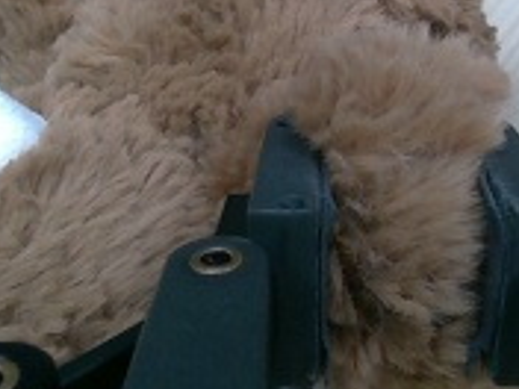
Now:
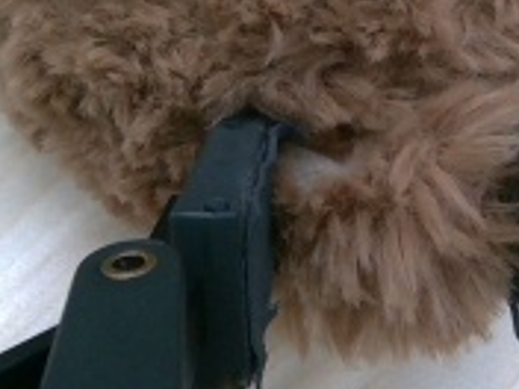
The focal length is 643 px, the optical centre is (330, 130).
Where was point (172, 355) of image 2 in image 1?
on the gripper
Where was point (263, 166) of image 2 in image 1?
on the gripper
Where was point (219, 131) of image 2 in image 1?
on the gripper
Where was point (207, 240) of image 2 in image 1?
on the gripper
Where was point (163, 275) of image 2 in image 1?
on the gripper
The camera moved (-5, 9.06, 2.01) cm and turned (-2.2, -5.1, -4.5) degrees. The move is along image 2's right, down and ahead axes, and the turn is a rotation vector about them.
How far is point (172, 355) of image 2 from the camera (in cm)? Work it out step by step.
Match in image 1: it moves with the camera, so can't triangulate
Depth ≈ 5.8 cm
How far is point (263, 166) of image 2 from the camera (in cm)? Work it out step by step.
Match in image 1: it moves with the camera, so can't triangulate
Depth ≈ 8.7 cm
